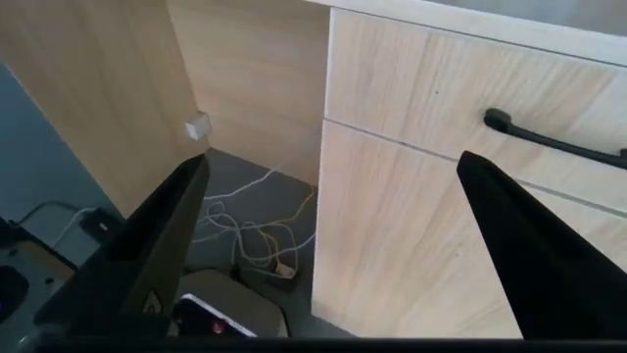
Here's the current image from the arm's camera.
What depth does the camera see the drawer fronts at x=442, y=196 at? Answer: I'd estimate 0.395 meters.
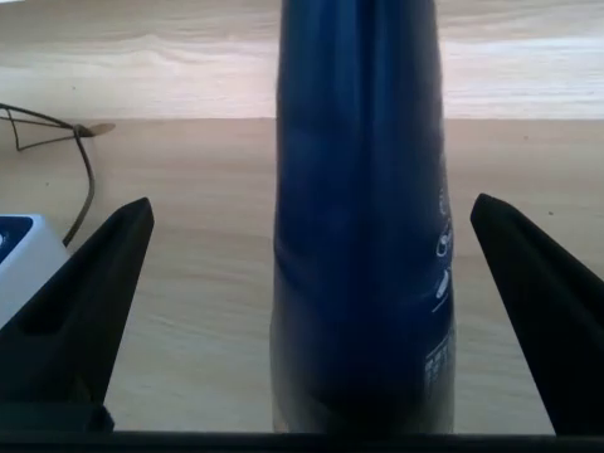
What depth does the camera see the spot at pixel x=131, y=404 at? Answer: I'd estimate 0.206 meters.
